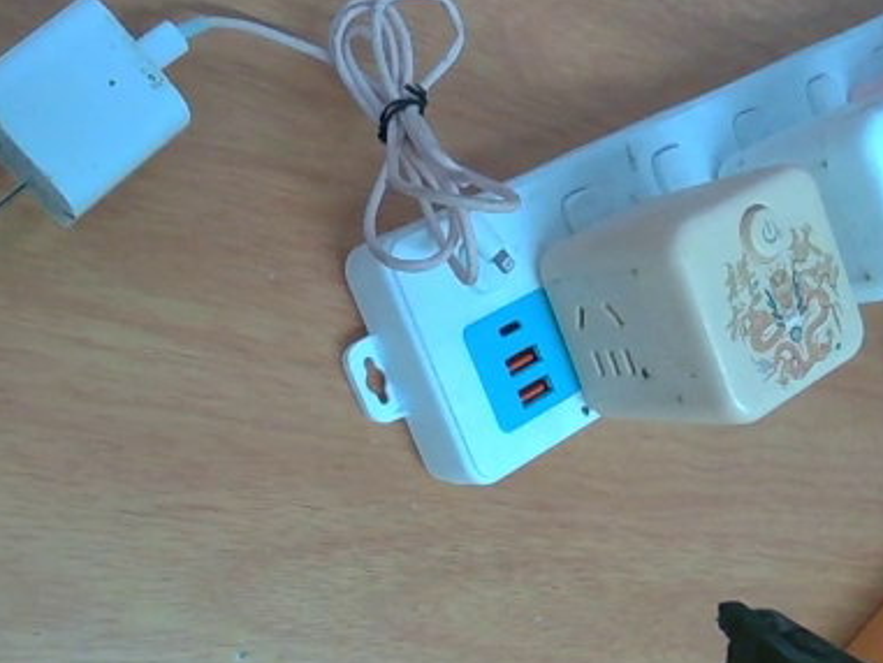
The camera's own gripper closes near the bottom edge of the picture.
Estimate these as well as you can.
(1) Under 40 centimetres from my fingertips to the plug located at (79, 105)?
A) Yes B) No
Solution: A)
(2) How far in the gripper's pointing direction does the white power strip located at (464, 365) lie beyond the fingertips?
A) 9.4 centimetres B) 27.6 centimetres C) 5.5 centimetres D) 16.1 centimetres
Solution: D)
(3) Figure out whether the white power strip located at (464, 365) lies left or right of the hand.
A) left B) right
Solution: B)
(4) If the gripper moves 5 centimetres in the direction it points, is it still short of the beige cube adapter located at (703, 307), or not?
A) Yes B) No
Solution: A)
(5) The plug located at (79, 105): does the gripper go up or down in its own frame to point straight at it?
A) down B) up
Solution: B)
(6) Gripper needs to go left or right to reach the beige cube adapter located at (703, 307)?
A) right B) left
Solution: A)
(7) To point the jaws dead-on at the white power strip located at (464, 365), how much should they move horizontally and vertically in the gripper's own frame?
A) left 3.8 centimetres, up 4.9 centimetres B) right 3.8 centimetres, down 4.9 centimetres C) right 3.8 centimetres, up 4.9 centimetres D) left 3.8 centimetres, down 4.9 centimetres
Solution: B)
